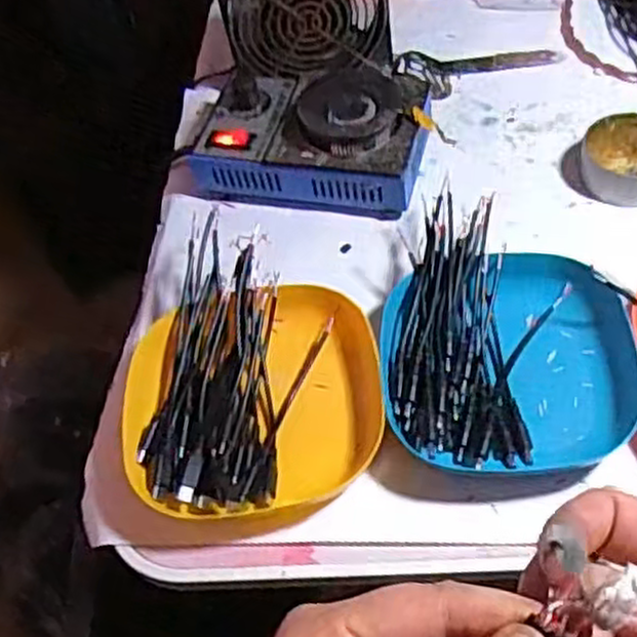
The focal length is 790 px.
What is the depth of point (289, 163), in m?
0.522
